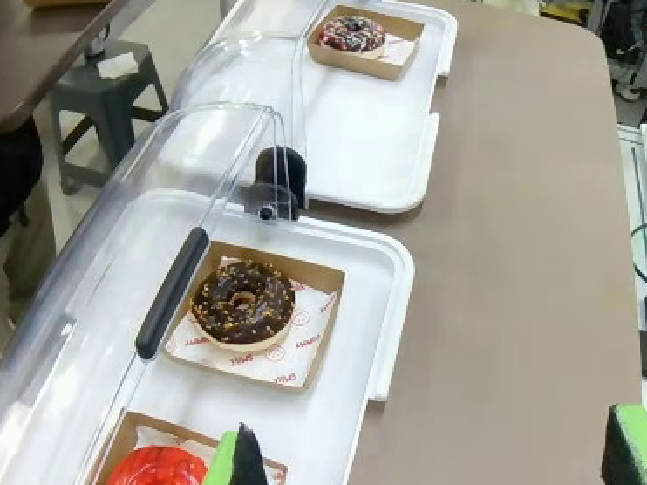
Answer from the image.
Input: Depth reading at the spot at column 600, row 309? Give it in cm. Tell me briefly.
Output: It's roughly 61.4 centimetres from the lens.
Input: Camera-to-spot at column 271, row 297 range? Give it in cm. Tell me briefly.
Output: Maybe 57.5 centimetres.
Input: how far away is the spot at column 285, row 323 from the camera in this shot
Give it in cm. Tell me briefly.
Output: Depth: 56.3 centimetres.
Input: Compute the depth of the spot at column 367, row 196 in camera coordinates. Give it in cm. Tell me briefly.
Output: Estimated at 66.9 centimetres.
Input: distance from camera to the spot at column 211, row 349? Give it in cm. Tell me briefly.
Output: Around 55.4 centimetres.
